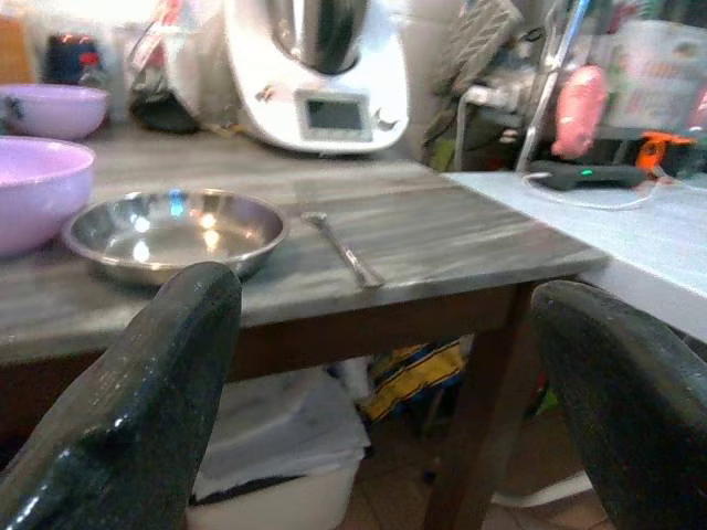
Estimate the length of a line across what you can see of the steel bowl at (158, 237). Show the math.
Actual size: about 14.8 cm
Edge pixels: (66, 246), (283, 226)
Apparent size = sqrt((283 - 66)^2 + (246 - 226)^2) = 218 px
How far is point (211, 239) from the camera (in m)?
0.366
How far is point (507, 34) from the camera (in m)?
0.822
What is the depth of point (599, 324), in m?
0.077
